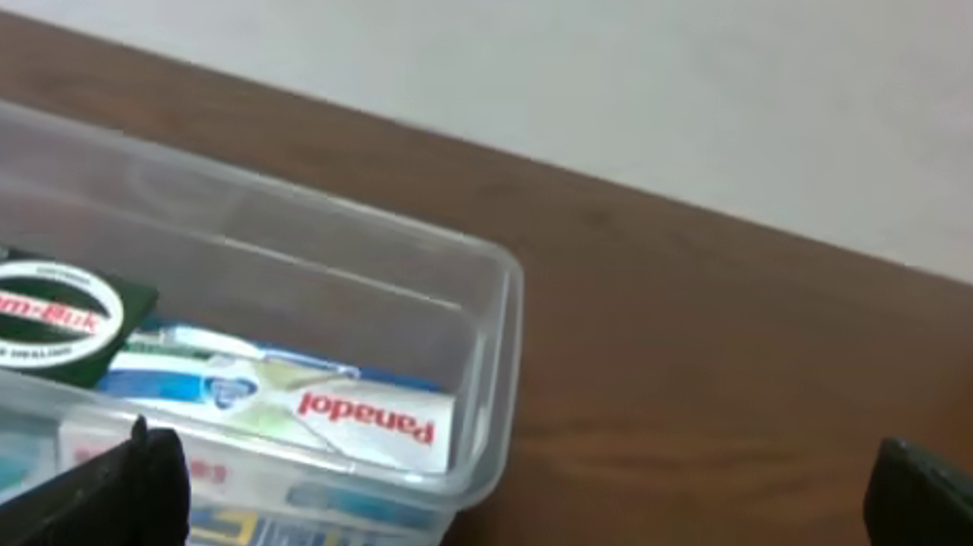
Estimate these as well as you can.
**How far is the green ointment box at pixel [32, 315] laterally from where the fingertips are? Reply in plain English.**
It's 6.7 inches left.

**What's the distance to the green ointment box at pixel [32, 315] from the camera position? Reply in plain English.**
9.3 inches.

